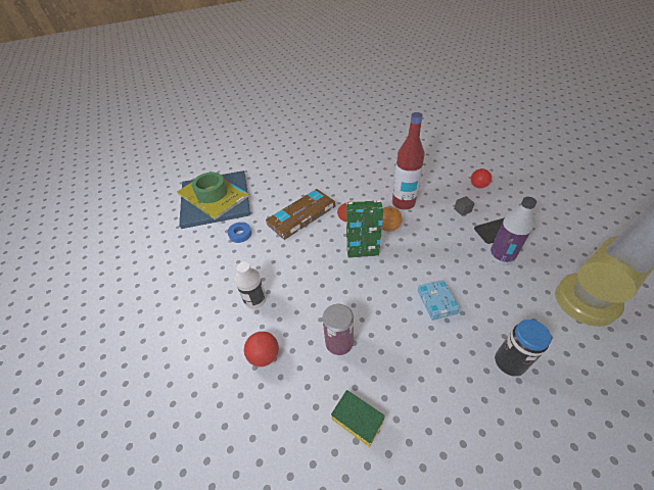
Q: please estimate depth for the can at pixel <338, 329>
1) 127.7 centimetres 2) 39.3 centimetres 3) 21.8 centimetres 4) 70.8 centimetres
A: 4)
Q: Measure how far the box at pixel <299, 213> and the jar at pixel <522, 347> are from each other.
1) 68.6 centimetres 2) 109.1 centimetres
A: 1)
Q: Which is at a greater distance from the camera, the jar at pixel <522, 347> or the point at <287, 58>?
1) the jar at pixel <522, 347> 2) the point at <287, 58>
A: 2)
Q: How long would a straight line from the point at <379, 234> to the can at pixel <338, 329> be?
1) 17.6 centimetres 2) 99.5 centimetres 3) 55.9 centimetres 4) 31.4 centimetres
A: 4)
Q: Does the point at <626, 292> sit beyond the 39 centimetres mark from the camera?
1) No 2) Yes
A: 2)
